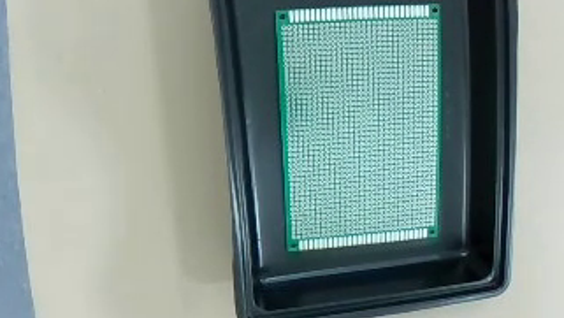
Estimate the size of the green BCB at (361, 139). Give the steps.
Physical size ≈ 11.9 cm
Opposite edges: (358, 7), (365, 245)
Size in the image = √((365 - 358)² + (245 - 7)²) = 238 px
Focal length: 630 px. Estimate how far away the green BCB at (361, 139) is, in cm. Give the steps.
Depth = focal length × physical size / size in the image = 630 × 11.9 / 238 = 31.5 cm
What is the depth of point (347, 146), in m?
0.303
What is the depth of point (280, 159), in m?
0.303
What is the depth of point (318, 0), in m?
0.280
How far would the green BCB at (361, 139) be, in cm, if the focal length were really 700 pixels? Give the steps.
Depth = focal length × physical size / size in the image = 700 × 11.9 / 238 = 35.0 cm
